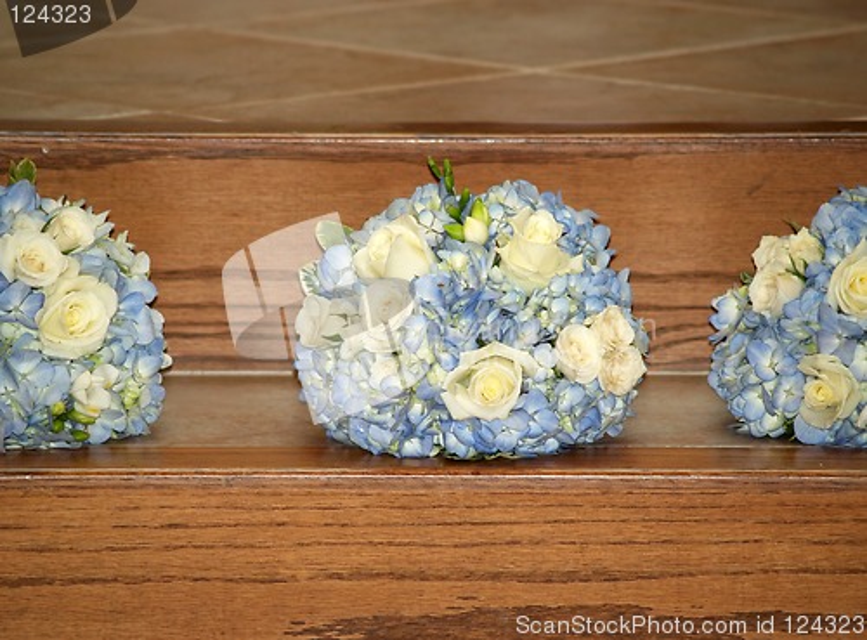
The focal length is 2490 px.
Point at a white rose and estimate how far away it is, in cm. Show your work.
Location: (75, 314)
Opposite edges: (54, 356), (94, 278)
Apparent span = √((94 - 54)² + (356 - 278)²) = 88 px
Real span ≈ 6.1 cm
Distance from the camera = focal length × real span / apparent span = 2490 × 6.1 / 88 = 172.6 cm
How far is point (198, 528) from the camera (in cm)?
170.9
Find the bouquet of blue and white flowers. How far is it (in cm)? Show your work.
Location: (469, 328)
Opposite edges: (295, 325), (642, 328)
Apparent span = √((642 - 295)² + (328 - 325)²) = 347 px
Real span ≈ 23.8 cm
Distance from the camera = focal length × real span / apparent span = 2490 × 23.8 / 347 = 170.8 cm
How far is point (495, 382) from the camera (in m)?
1.670
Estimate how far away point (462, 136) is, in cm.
191.3
